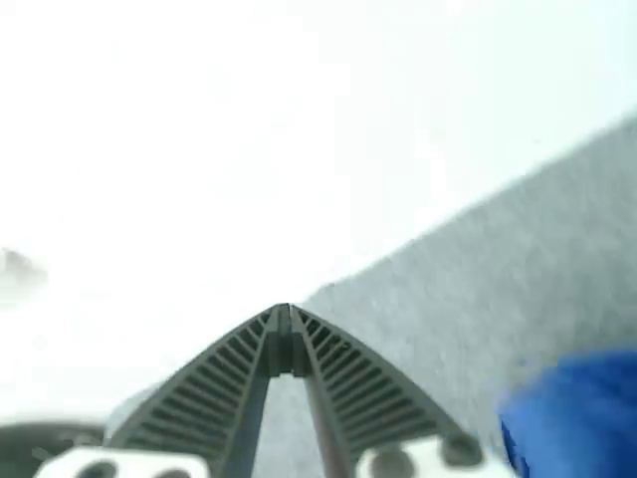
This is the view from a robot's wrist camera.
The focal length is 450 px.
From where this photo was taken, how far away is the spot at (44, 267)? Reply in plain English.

In this image, the depth of the spot at (44, 267) is roughly 18.2 inches.

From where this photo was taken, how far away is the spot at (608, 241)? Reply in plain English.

In this image, the depth of the spot at (608, 241) is roughly 15.7 inches.

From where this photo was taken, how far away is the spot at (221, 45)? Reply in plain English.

In this image, the depth of the spot at (221, 45) is roughly 13.9 inches.

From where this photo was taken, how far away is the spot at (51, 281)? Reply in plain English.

In this image, the depth of the spot at (51, 281) is roughly 18.7 inches.

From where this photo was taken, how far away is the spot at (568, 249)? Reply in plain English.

In this image, the depth of the spot at (568, 249) is roughly 16.4 inches.

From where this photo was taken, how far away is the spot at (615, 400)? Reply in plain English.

In this image, the depth of the spot at (615, 400) is roughly 11.9 inches.

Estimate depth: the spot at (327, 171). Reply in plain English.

From where the picture was taken, the spot at (327, 171) is about 17.1 inches away.

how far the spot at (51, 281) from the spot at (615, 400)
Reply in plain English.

A straight line from the spot at (51, 281) to the spot at (615, 400) would be 20.3 inches long.

